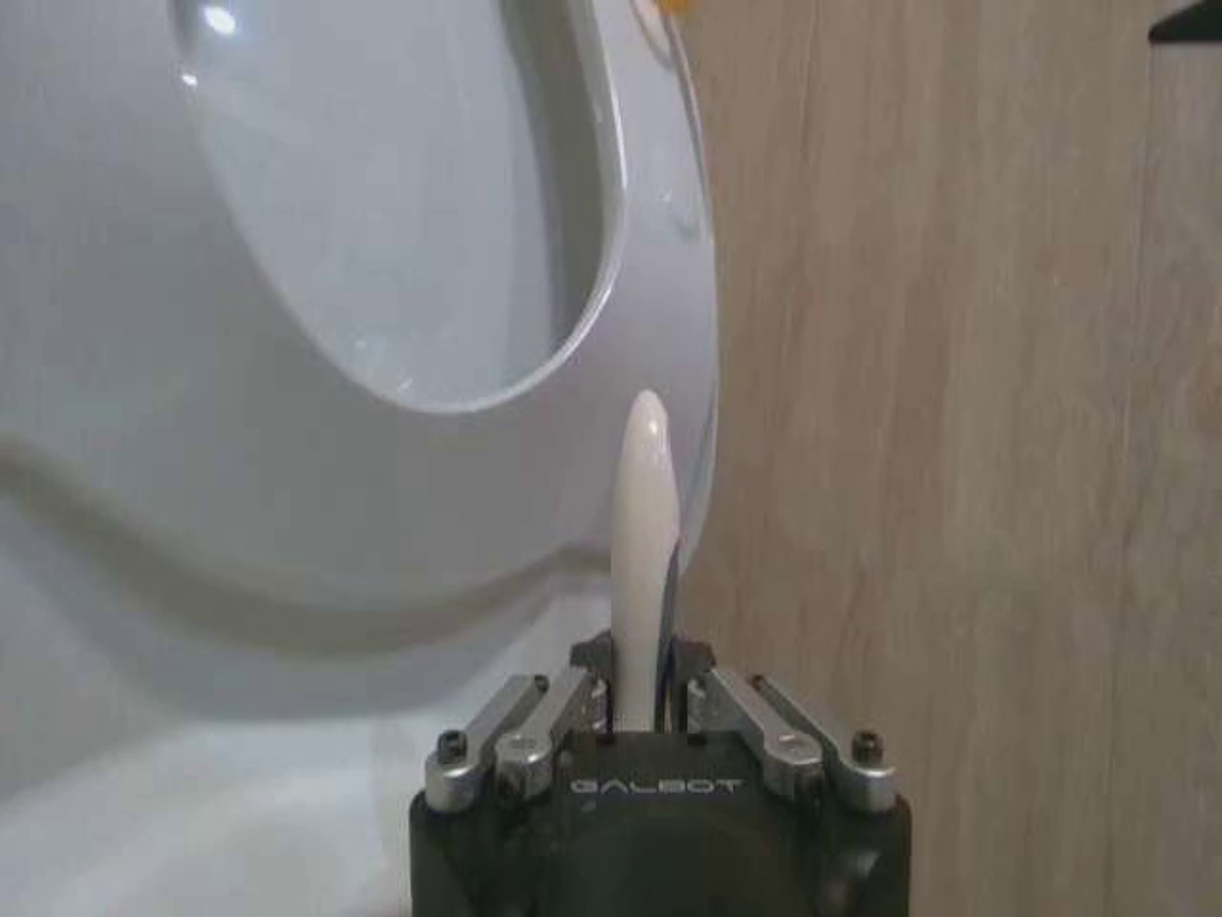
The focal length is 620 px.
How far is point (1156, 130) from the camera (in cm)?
50.3
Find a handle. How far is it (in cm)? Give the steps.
Location: (644, 533)
Endpoints: (611, 560), (678, 560)
Size in pixels = 678 - 611 = 67 px
Physical size ≈ 2.1 cm
Depth = focal length × physical size / size in pixels = 620 × 2.1 / 67 = 19.4 cm
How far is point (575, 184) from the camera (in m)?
0.372
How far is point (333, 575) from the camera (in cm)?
24.1
